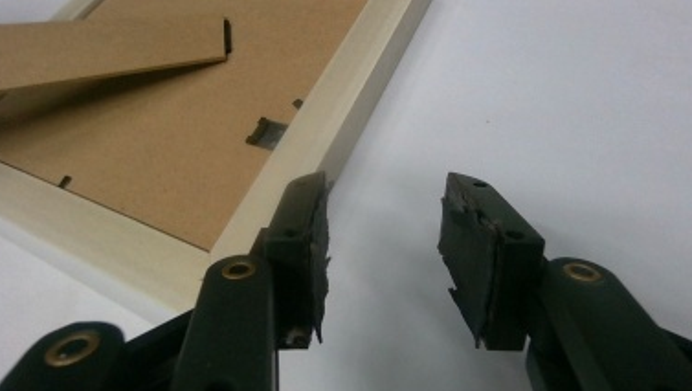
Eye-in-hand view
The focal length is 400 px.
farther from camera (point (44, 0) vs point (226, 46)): point (44, 0)
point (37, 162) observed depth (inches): 7.9
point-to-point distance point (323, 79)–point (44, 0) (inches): 12.9
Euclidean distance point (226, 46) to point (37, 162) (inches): 4.4
